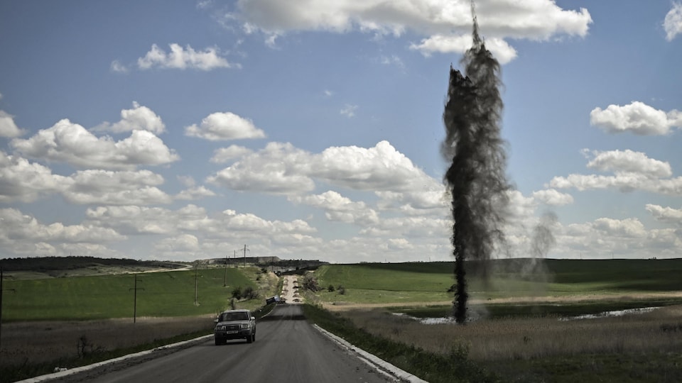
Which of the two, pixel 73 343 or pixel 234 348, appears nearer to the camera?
pixel 234 348

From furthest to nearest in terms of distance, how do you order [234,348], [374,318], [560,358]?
[374,318] → [234,348] → [560,358]

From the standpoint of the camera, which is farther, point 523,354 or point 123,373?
point 523,354

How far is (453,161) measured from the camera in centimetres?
5981

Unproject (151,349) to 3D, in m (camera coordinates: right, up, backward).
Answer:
(-10.63, -8.88, -37.97)

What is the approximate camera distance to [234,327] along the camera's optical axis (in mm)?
41562

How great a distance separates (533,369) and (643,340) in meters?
11.5

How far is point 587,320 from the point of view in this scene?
186ft

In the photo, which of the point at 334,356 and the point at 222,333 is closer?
the point at 334,356

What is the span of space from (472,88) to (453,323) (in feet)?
68.3

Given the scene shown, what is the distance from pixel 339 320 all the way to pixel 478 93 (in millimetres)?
26619

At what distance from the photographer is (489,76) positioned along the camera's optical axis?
61.1 meters

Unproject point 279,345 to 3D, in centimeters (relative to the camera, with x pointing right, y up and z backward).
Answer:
(-346, -866, -3806)

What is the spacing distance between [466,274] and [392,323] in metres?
8.03

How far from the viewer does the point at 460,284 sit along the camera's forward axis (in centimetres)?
6197

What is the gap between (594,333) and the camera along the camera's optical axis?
3812 cm

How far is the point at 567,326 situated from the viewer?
4628cm

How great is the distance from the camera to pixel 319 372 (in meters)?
22.1

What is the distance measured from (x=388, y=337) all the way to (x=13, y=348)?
3327 cm

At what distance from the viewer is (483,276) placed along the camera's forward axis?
60500mm

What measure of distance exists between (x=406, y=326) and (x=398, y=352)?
28110 mm

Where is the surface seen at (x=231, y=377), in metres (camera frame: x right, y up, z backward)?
(-3.36, -5.74, -20.80)

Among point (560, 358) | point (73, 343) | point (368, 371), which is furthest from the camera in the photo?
point (73, 343)
